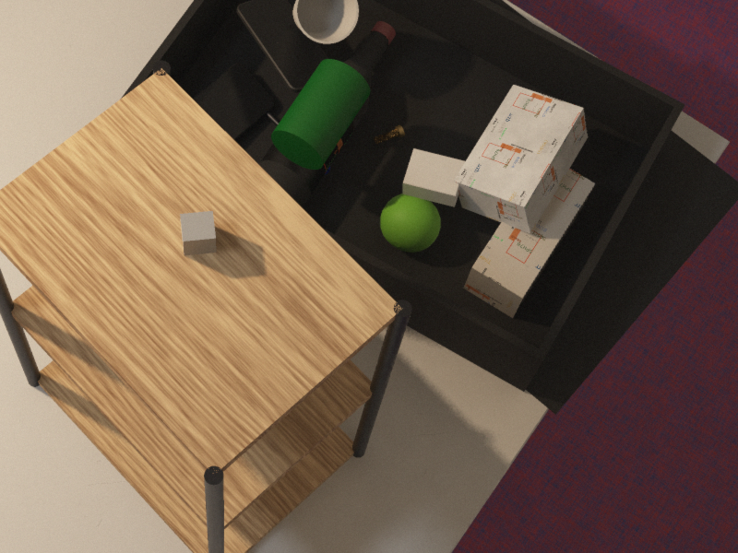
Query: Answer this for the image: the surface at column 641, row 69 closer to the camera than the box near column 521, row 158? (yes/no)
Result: no
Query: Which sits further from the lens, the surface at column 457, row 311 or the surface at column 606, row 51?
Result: the surface at column 606, row 51
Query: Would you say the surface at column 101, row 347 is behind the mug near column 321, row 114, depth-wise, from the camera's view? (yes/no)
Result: no
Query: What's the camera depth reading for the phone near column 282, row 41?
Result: about 1.87 m
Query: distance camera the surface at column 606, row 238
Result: about 1.78 m
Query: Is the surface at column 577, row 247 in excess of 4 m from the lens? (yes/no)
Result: no
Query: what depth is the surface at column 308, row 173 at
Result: about 1.83 m
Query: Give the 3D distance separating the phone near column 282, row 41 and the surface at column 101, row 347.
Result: about 0.70 m
